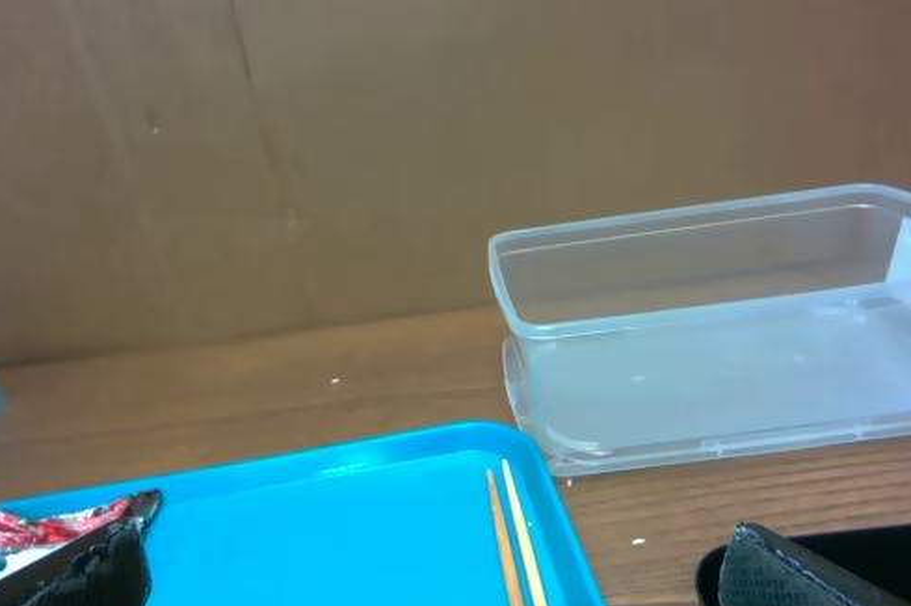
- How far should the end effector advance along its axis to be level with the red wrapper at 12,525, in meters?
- 0.214 m in the pointing direction.
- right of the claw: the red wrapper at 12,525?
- No
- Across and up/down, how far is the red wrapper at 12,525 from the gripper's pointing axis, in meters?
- Shift 0.262 m to the left and 0.192 m down.
